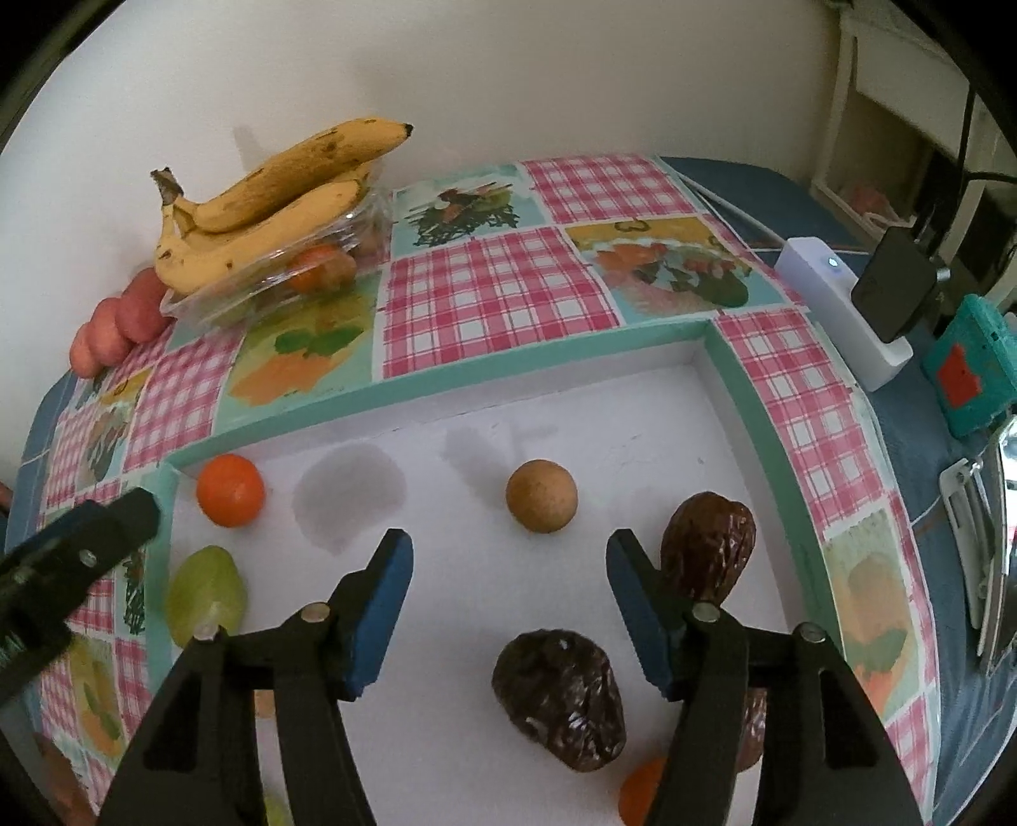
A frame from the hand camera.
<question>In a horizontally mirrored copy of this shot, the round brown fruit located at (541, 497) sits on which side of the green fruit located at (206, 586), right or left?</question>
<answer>left</answer>
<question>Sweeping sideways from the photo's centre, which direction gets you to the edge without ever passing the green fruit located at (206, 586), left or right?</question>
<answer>right</answer>
